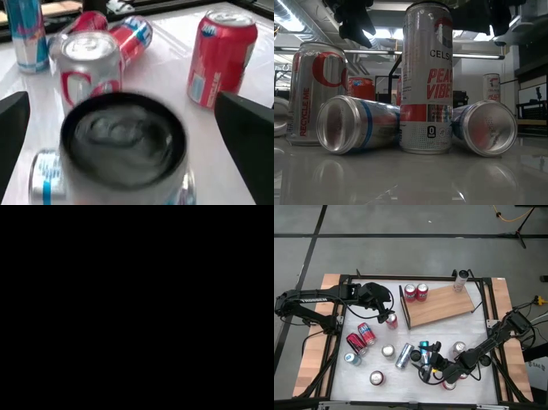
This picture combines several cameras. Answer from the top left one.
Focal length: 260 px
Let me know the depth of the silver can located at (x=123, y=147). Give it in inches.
4.3 inches

